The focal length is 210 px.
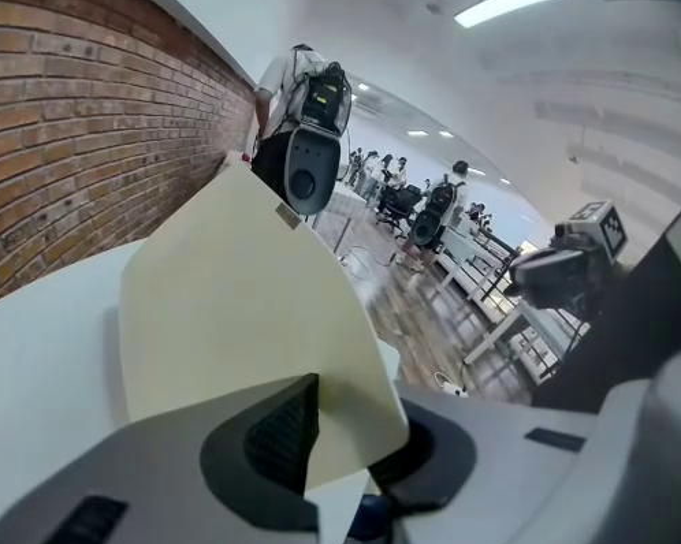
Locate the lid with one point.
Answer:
(241, 295)

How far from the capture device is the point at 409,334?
1.751m

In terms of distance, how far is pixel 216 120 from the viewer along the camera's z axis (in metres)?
1.234

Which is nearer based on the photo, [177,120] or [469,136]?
[177,120]

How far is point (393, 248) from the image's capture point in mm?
3461

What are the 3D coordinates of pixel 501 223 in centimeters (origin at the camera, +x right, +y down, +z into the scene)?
(352.6, -106.6, 388.3)

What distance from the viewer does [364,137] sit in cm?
469.0

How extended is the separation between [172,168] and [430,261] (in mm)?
3509

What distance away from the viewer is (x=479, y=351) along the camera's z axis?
156.7 centimetres

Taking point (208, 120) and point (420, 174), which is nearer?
point (208, 120)

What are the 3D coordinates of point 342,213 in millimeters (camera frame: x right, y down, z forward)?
(21, -516, 1788)

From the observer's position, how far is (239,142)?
1.997 m

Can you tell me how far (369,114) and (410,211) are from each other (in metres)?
2.724

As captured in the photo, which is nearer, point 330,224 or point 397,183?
point 330,224

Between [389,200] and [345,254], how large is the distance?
253.6 cm

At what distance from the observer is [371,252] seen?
2.962 metres

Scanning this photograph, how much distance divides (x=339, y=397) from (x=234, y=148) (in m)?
2.579

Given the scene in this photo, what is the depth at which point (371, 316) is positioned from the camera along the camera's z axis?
176.1cm
